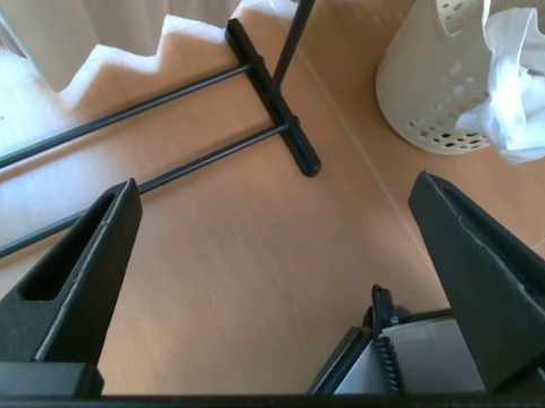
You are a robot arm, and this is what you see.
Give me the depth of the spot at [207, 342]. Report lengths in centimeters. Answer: About 68.6 cm.
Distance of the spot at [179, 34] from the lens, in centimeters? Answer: About 84.0 cm.
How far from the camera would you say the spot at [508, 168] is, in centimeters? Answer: About 92.7 cm.
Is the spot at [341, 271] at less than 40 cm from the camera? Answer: Nope.
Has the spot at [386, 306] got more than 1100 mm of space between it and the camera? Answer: Nope.
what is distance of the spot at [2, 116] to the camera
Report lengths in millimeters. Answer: About 709 mm.
